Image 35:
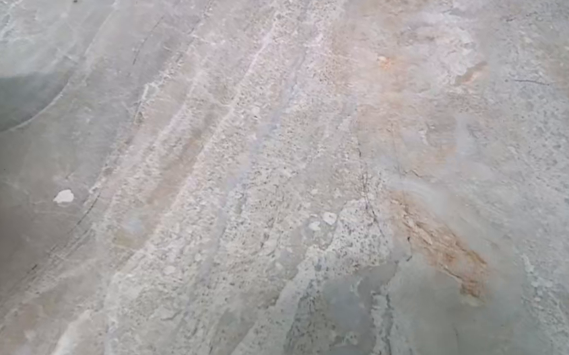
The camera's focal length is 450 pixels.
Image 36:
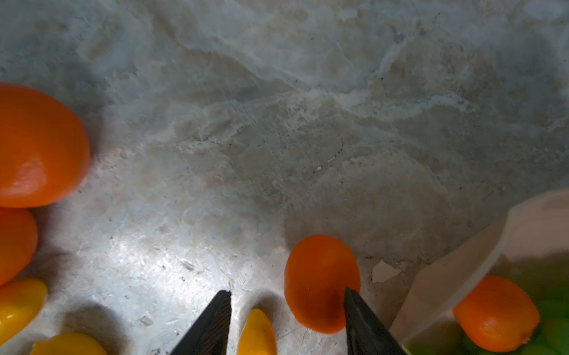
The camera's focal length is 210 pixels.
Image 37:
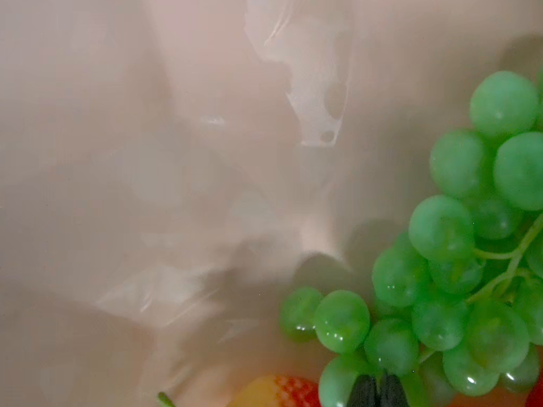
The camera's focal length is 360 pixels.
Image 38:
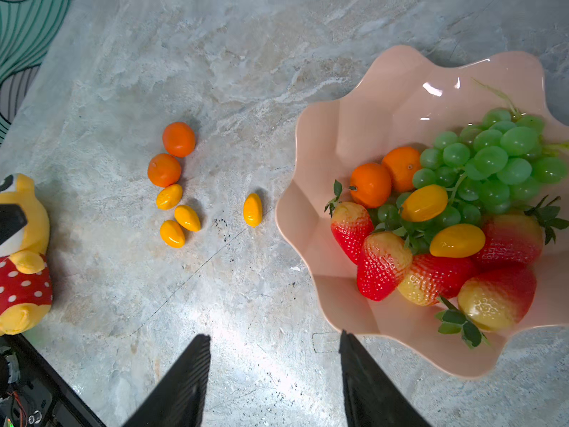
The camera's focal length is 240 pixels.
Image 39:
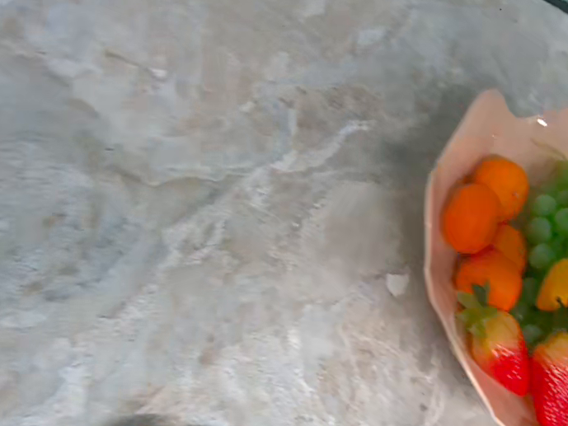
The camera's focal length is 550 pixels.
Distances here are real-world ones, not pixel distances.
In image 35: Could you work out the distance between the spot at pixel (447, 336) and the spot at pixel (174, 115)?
They're about 16.6cm apart.
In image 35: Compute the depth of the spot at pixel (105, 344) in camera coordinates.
Depth: 18.1cm.
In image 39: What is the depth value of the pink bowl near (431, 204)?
Approximately 31.7cm.
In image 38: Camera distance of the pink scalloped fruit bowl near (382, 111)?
That's 25.0cm.
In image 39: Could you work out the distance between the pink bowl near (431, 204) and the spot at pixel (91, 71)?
Around 20.1cm, point to point.
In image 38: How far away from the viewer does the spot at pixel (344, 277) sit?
Roughly 23.4cm.
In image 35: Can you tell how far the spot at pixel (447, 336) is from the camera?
It's about 17.1cm away.
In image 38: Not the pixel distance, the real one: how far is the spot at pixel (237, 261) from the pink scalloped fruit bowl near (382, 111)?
About 22.5cm, straight-line.
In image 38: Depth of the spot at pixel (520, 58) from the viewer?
About 19.8cm from the camera.
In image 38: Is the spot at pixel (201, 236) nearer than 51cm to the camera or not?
Yep.
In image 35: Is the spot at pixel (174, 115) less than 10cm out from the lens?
Nope.
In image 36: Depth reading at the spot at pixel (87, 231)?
I'd estimate 10.6cm.
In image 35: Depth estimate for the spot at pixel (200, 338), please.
Roughly 17.9cm from the viewpoint.
